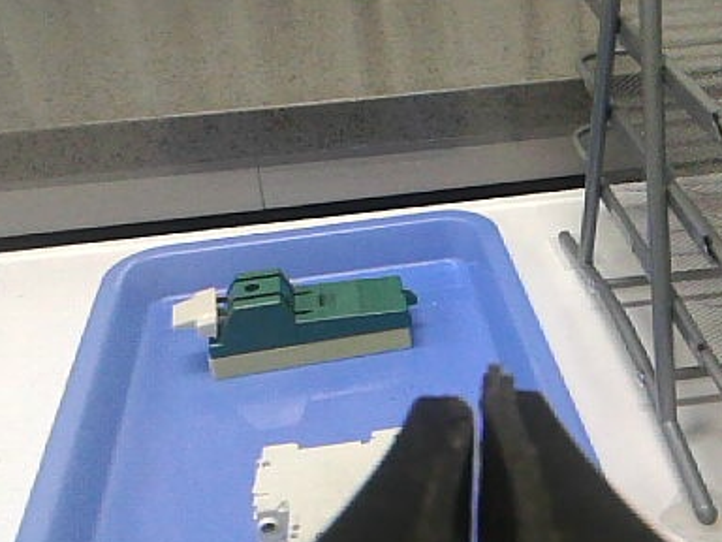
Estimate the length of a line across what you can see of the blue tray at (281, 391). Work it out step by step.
True size ~ 28.9 cm
Endpoints: (27, 508), (519, 282)
Size in pixels = sqrt((519 - 27)**2 + (508 - 282)**2) = 541 px
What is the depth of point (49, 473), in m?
0.45
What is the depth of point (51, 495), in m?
0.43
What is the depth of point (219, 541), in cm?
43.9
